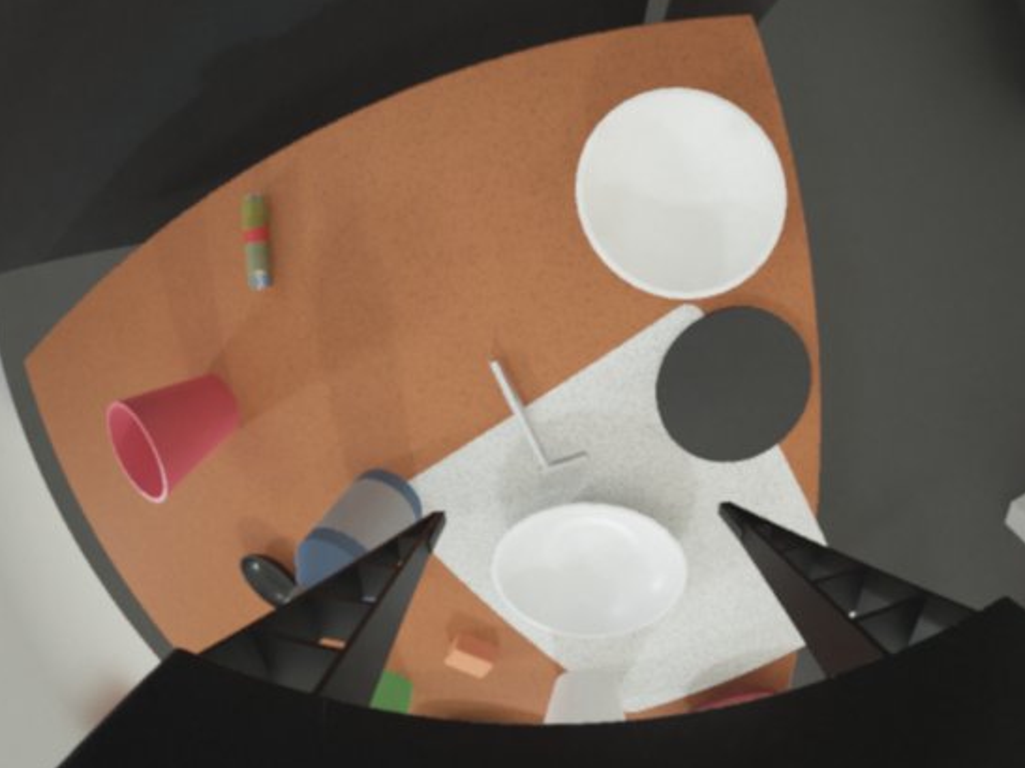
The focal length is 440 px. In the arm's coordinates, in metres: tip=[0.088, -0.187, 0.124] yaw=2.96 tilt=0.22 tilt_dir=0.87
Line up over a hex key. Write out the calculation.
Hex key: at (528, 427)
Where the gripper would land: (592, 405)
Error right in the picture: about -0.039 m
Error up in the picture: about -0.012 m
Picture right, in the arm's axes = (cos(yaw), sin(yaw)) = (cos(2.96), sin(2.96)) = (-0.984, 0.181)
Picture up, in the arm's axes = (-sin(yaw), cos(yaw)) = (-0.181, -0.984)
Move = error right * picture right + error up * picture up = -0.039 * (-0.984, 0.181) + (-0.012) * (-0.181, -0.984) = (0.041, 0.005) m
Goal = tip + move = (0.088, -0.187) + (0.041, 0.005) = (0.129, -0.182) m
Distance to move = sqrt(0.041^2 + 0.005^2) = 0.041 m
Lined up before the move (within 0.02 m)? 0.041 >= 0.02, so no
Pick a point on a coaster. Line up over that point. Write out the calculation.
Coaster: at (733, 384)
Where the gripper would land: (592, 405)
Error right in the picture: about 0.087 m
Error up in the picture: about 0.017 m
Picture right, in the arm's axes = (cos(yaw), sin(yaw)) = (cos(2.96), sin(2.96)) = (-0.984, 0.181)
Picture up, in the arm's axes = (-sin(yaw), cos(yaw)) = (-0.181, -0.984)
Move = error right * picture right + error up * picture up = 0.087 * (-0.984, 0.181) + 0.017 * (-0.181, -0.984) = (-0.089, -0.001) m
Goal = tip + move = (0.088, -0.187) + (-0.089, -0.001) = (-0.001, -0.188) m
Distance to move = sqrt((-0.089)^2 + (-0.001)^2) = 0.089 m
Lined up before the move (within 0.02 m)? 0.089 >= 0.02, so no
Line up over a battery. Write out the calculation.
Battery: at (256, 241)
Where the gripper would land: (592, 405)
Error right in the picture: about -0.224 m
Error up in the picture: about 0.117 m
Picture right, in the arm's axes = (cos(yaw), sin(yaw)) = (cos(2.96), sin(2.96)) = (-0.984, 0.181)
Picture up, in the arm's axes = (-sin(yaw), cos(yaw)) = (-0.181, -0.984)
Move = error right * picture right + error up * picture up = -0.224 * (-0.984, 0.181) + 0.117 * (-0.181, -0.984) = (0.199, -0.156) m
Goal = tip + move = (0.088, -0.187) + (0.199, -0.156) = (0.287, -0.343) m
Distance to move = sqrt(0.199^2 + (-0.156)^2) = 0.253 m
Lined up before the move (within 0.02 m)? 0.253 >= 0.02, so no
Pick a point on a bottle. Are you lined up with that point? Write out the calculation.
Bottle: at (355, 526)
Where the gripper would land: (592, 405)
Error right in the picture: about -0.143 m
Error up in the picture: about -0.060 m
Picture right, in the arm's axes = (cos(yaw), sin(yaw)) = (cos(2.96), sin(2.96)) = (-0.984, 0.181)
Picture up, in the arm's axes = (-sin(yaw), cos(yaw)) = (-0.181, -0.984)
Move = error right * picture right + error up * picture up = -0.143 * (-0.984, 0.181) + (-0.060) * (-0.181, -0.984) = (0.152, 0.033) m
Goal = tip + move = (0.088, -0.187) + (0.152, 0.033) = (0.240, -0.154) m
Distance to move = sqrt(0.152^2 + 0.033^2) = 0.156 m
Lined up (within 0.02 m)? 0.156 >= 0.02, so no
